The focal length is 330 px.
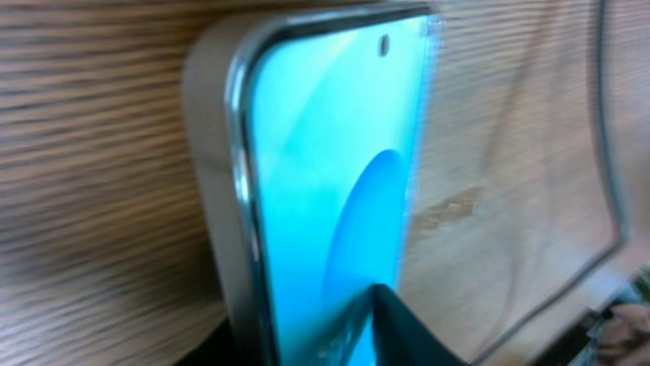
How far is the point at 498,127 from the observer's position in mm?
127

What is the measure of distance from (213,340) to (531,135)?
149mm

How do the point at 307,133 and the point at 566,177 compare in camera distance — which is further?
the point at 566,177

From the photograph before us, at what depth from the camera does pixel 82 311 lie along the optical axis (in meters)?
0.071

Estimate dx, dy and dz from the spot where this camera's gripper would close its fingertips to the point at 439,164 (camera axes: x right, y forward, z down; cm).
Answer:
(4.1, 2.1, -4.1)

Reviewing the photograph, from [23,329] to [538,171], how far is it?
198 millimetres

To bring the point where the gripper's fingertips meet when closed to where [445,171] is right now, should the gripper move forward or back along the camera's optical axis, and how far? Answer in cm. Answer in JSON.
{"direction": "forward", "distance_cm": 2.6}

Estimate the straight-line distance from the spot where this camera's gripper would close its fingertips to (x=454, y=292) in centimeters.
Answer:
10.9

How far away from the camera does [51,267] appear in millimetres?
64

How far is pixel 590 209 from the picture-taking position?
0.247 meters

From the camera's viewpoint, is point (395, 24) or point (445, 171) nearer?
point (395, 24)

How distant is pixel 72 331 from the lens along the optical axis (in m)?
0.072

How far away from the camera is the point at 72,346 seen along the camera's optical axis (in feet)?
0.241

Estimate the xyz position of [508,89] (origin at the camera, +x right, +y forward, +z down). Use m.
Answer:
(0.067, 0.120, -0.035)

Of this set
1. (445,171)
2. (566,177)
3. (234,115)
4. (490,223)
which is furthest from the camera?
(566,177)

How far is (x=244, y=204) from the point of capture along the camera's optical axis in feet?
0.196

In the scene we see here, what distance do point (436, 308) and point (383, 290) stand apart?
104 mm

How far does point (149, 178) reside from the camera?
66mm

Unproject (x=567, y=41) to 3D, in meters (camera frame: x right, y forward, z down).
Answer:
(0.094, 0.127, -0.056)

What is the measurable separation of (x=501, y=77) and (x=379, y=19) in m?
0.070

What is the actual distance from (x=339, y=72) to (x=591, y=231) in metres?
0.317

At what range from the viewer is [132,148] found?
0.204 feet

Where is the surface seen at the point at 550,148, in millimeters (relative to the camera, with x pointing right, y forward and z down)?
(111, 161, -17)

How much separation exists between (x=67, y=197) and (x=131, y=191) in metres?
0.010

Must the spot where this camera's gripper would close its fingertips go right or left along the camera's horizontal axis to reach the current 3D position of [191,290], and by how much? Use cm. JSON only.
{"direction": "left", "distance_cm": 3.3}

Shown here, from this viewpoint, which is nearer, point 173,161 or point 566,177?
point 173,161

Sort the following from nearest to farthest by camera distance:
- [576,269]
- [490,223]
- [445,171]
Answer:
[445,171] < [490,223] < [576,269]
